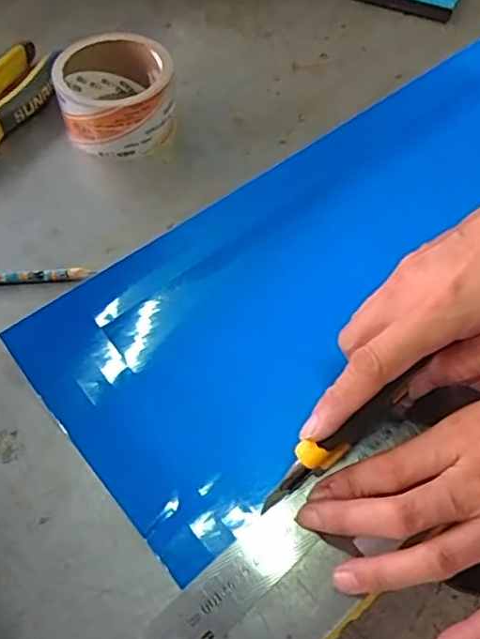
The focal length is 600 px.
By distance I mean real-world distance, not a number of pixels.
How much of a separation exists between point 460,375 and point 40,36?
0.47m

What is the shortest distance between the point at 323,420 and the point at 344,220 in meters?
0.17

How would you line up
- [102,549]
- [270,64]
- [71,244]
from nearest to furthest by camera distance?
[102,549] → [71,244] → [270,64]

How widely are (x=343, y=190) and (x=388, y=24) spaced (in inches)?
9.10

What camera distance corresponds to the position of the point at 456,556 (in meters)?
0.28

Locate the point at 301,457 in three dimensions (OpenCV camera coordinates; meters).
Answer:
(0.032, 0.071, 0.312)

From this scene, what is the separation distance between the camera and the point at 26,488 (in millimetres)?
326

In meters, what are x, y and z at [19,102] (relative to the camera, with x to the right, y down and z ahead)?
(-0.174, -0.172, 0.458)

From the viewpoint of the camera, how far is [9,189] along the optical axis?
43.9 centimetres

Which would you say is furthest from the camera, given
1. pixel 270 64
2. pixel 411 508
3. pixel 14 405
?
pixel 270 64

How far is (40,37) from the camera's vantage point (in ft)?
1.75

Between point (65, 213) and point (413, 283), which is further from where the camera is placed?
point (65, 213)

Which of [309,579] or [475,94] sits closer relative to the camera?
[309,579]

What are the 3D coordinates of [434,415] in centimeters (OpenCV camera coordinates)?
(11.2, 5.5, 34.9)

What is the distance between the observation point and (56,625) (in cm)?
29.5

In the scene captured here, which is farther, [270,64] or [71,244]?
[270,64]

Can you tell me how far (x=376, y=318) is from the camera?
32.1 centimetres

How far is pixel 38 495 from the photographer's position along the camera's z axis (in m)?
0.32

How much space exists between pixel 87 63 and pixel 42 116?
0.188ft

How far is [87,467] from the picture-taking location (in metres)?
0.33

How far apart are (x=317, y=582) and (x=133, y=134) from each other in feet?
1.06

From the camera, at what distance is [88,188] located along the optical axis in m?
0.44

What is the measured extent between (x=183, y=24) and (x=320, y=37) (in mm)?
132
